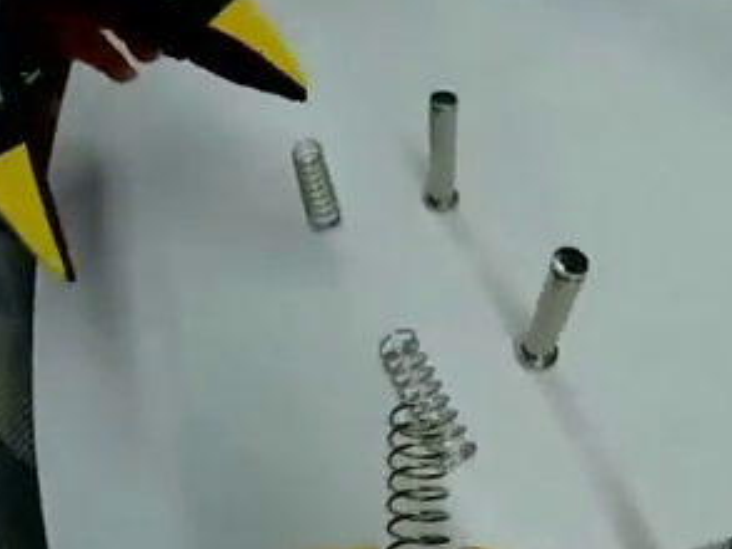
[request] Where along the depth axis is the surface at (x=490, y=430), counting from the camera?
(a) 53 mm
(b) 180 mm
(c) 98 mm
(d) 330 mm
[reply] (b)
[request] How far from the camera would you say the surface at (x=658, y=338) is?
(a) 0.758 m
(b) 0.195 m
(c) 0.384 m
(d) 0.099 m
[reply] (b)
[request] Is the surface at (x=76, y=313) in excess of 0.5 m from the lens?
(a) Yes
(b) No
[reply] (b)
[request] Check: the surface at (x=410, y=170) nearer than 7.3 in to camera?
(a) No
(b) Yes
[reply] (a)
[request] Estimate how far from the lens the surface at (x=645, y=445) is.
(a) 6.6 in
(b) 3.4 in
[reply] (a)
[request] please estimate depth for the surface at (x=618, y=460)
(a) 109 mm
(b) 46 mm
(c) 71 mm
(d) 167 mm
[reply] (d)
